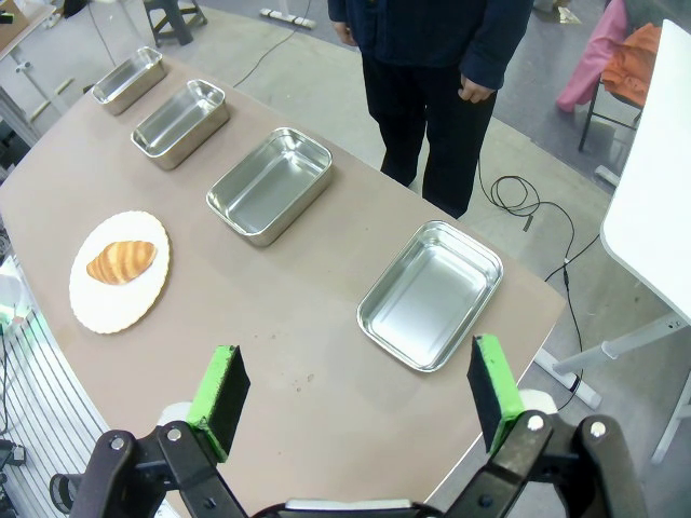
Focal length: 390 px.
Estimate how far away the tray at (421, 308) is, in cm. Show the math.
True size: about 13.7 cm
Opposite edges: (390, 265), (471, 324)
Size in the image = sqrt((471 - 390)^2 + (324 - 265)^2) = 100 px
Depth = focal length * true size / size in the image = 390 * 13.7 / 100 = 53.4 cm
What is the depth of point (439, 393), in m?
0.477
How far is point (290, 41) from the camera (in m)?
2.200
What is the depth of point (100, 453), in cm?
7.9
